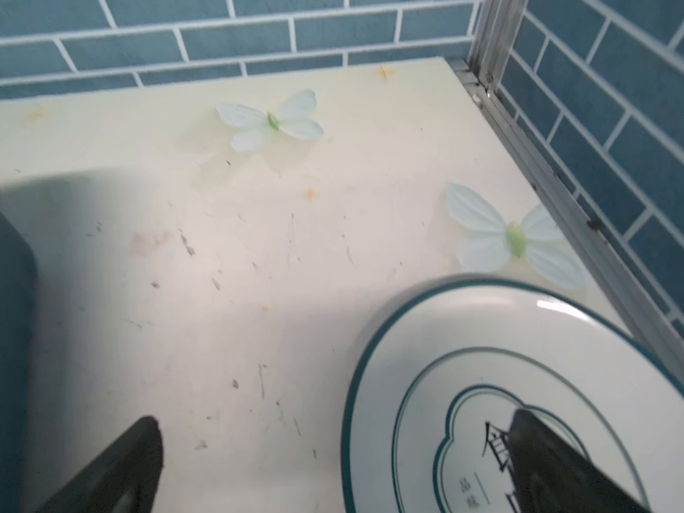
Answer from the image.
distance, fingertips to the top plate at (485, 347):
156 mm
